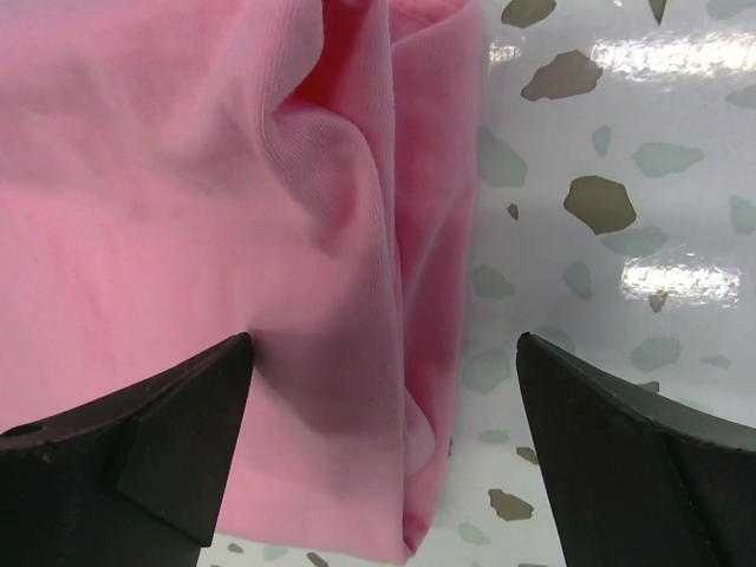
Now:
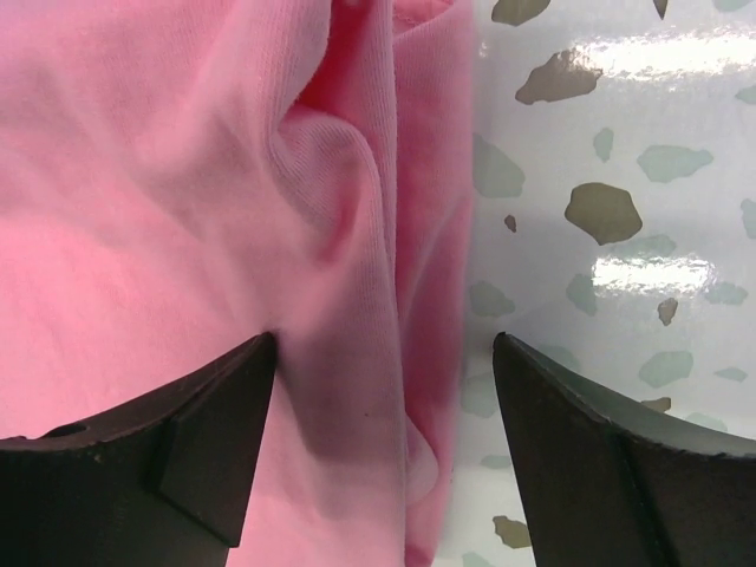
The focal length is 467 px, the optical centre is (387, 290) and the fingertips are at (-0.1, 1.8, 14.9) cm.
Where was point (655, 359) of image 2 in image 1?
[645, 345]
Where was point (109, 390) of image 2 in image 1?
[133, 355]
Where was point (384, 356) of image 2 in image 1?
[383, 339]
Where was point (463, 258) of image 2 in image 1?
[466, 243]
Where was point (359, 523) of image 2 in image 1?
[356, 496]
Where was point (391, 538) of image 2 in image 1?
[389, 508]
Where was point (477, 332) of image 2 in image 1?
[479, 313]
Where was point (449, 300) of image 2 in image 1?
[452, 283]
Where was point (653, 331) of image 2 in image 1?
[644, 318]
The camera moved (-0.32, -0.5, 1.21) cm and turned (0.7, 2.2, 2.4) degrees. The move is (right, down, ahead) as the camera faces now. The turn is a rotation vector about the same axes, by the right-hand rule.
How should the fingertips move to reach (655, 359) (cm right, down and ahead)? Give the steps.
Same point in image 1: (645, 345)
Lens distortion: small
With the camera's turn undone = (645, 345) rotated by (-0.7, -2.2, -2.4) degrees = (625, 339)
Parallax in x = 625 - 655 = -30 px
Pixels from centre = 625 - 387 = 238 px
Depth = (focal length * move right - pixels from centre * move ahead) / parallax = (467 * (-0.32) - 238 * 1.21) / (-30) = (-149.44 - 287.98) / (-30) = -437.42 / (-30) = 14.6 cm
Right of the camera = (x - centre x) * depth / focal length = (655 - 387) * 14.6 / 467 = 8.4 cm
Down from the camera = (y - centre y) * depth / focal length = (359 - 290) * 14.6 / 467 = 2.2 cm
Offset = (right, down, depth) - fingertips = (8.4, 2.2, 14.6) - (-0.1, 1.8, 14.9) = (8.5, 0.4, -0.3) cm
Between the fingers? no
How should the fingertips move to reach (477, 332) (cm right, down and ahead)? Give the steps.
Same point in image 1: (479, 313)
Lens distortion: small
With the camera's turn undone = (479, 313) rotated by (-0.7, -2.2, -2.4) degrees = (462, 315)
Parallax in y = 315 - 332 = -17 px
Pixels from centre = 315 - 290 = 25 px
Depth = (focal length * move down - pixels from centre * move ahead) / parallax = (467 * (-0.5) - 25 * 1.21) / (-17) = (-233.5 - 30.25) / (-17) = -263.75 / (-17) = 15.5 cm
Right of the camera = (x - centre x) * depth / focal length = (477 - 387) * 15.5 / 467 = 3.0 cm
Down from the camera = (y - centre y) * depth / focal length = (332 - 290) * 15.5 / 467 = 1.4 cm
Offset = (right, down, depth) - fingertips = (3.0, 1.4, 15.5) - (-0.1, 1.8, 14.9) = (3.1, -0.4, 0.6) cm
Between the fingers? maybe
